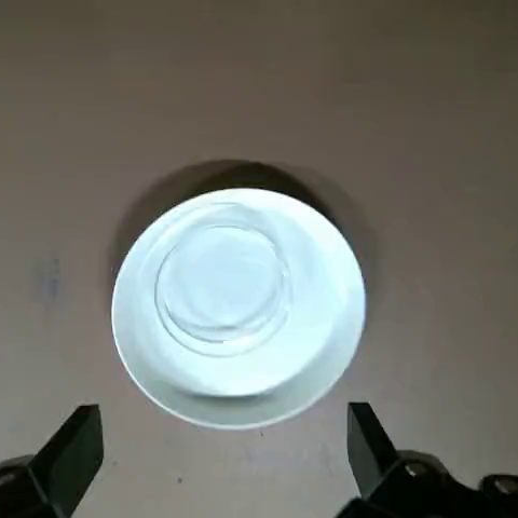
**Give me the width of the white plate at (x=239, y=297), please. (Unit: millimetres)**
~186 mm.

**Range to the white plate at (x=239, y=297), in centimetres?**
~31.7 cm.

